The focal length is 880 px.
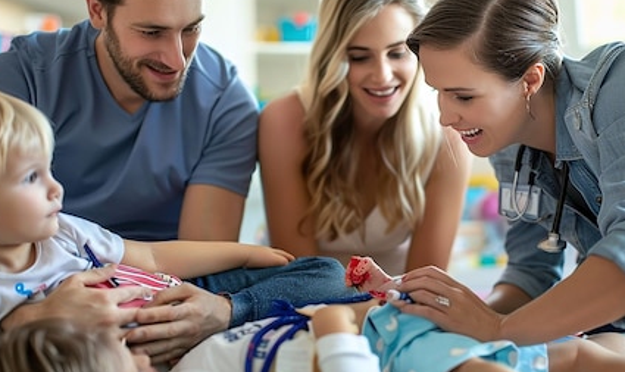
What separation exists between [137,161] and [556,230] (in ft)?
2.82

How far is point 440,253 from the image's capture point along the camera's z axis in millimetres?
2086

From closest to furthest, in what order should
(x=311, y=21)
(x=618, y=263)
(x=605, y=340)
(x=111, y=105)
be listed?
(x=618, y=263) → (x=605, y=340) → (x=111, y=105) → (x=311, y=21)

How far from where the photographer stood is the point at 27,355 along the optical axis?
1.08m

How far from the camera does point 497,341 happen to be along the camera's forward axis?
1.17m

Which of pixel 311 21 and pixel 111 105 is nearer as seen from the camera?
pixel 111 105

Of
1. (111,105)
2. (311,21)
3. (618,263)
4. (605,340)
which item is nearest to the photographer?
(618,263)

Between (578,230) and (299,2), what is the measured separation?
243 cm

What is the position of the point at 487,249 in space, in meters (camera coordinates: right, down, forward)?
(0.68, 0.25, 3.41)

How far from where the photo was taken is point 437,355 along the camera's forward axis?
115 centimetres

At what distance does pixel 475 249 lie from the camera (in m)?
3.41

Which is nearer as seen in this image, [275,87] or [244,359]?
[244,359]

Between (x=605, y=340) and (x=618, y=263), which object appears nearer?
(x=618, y=263)

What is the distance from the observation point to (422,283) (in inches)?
50.1

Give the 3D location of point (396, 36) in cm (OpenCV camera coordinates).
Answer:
(19, -34, 200)

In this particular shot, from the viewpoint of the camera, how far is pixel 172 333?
1298 mm

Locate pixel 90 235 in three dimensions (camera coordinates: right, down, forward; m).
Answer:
(-0.36, 0.08, 1.46)

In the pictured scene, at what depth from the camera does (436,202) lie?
83.3 inches

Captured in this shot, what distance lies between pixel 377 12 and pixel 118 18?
1.92 feet

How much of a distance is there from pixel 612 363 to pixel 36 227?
82cm

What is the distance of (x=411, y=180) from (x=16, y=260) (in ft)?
3.36

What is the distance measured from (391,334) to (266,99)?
8.49 feet

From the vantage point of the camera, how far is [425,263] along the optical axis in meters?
2.09
